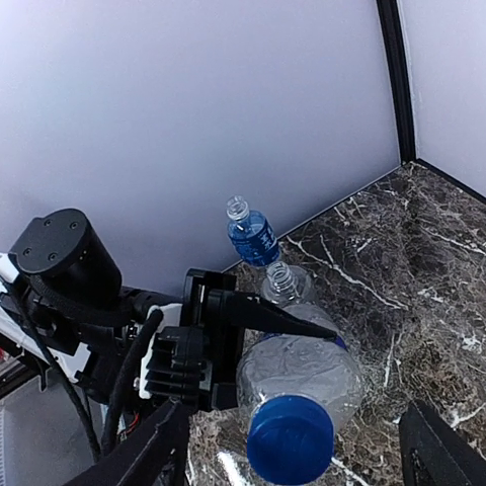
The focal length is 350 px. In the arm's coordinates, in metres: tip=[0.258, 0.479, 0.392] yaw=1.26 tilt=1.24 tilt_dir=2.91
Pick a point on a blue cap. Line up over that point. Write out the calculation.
Blue cap: pixel (291, 434)
Going straight down, the gripper lands at: (305, 430)
Offset right in the picture ≈ -0.005 m
Offset up in the picture ≈ -0.001 m
Picture right, in the arm's axes = (cos(yaw), sin(yaw)) = (cos(1.26), sin(1.26)) = (0.306, 0.952)
Picture up, in the arm's axes = (-sin(yaw), cos(yaw)) = (-0.952, 0.306)
Move = offset right × picture right + offset up × picture up = -0.005 × (0.306, 0.952) + (-0.001) × (-0.952, 0.306) = (-0.001, -0.005) m
Target = tip + move = (0.258, 0.479) + (-0.001, -0.005) = (0.257, 0.474) m
Length of the move = √((-0.001)² + (-0.005)²) = 0.005 m
Already lined up (within 0.02 m)? 0.005 < 0.02, so yes
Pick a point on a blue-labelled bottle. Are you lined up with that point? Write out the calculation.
Blue-labelled bottle: pixel (250, 233)
Going straight down, the gripper lands at: (305, 430)
Offset right in the picture ≈ -0.120 m
Offset up in the picture ≈ 0.334 m
Picture right, in the arm's axes = (cos(yaw), sin(yaw)) = (cos(1.26), sin(1.26)) = (0.306, 0.952)
Picture up, in the arm's axes = (-sin(yaw), cos(yaw)) = (-0.952, 0.306)
Move = offset right × picture right + offset up × picture up = -0.120 × (0.306, 0.952) + 0.334 × (-0.952, 0.306) = (-0.355, -0.012) m
Target = tip + move = (0.258, 0.479) + (-0.355, -0.012) = (-0.097, 0.467) m
Length of the move = √((-0.355)² + (-0.012)²) = 0.355 m
Lined up (within 0.02 m)? 0.355 ≥ 0.02, so no
